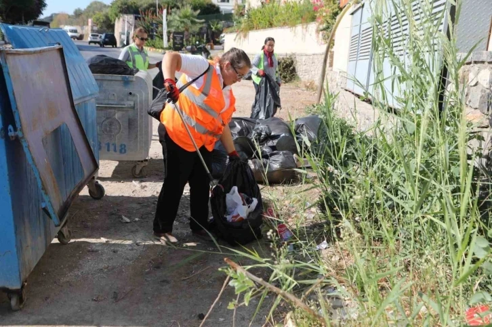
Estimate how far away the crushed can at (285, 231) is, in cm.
349.0
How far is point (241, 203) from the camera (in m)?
3.61
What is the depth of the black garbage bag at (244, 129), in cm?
579.7
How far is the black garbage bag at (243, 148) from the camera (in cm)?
523.8
